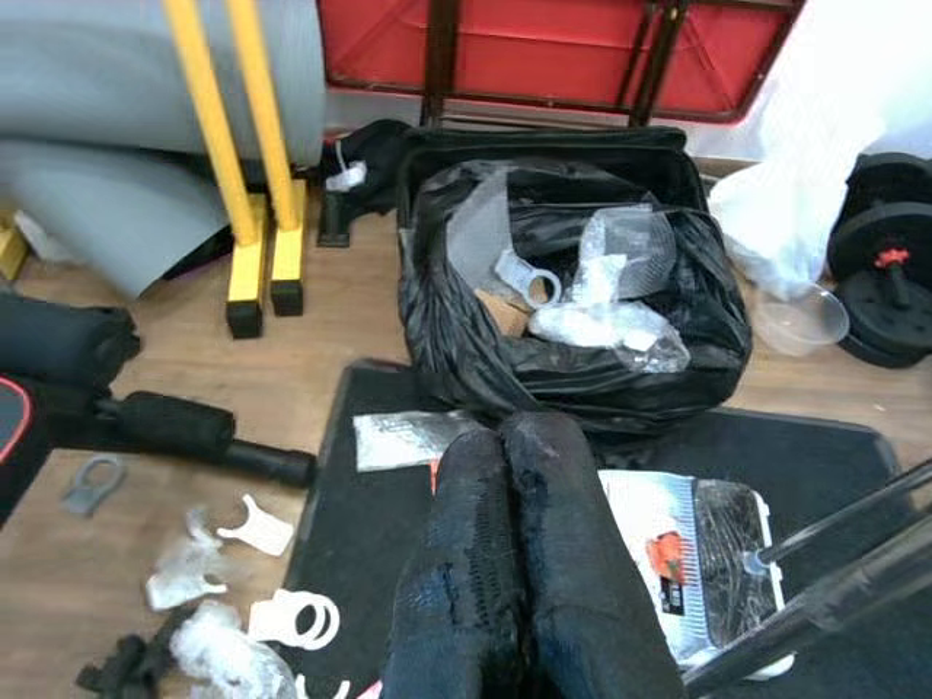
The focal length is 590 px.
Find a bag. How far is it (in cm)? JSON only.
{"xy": [568, 175], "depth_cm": 86.4}
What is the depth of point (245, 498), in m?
0.800
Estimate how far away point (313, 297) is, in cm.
103.5
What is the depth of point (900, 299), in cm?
104.3
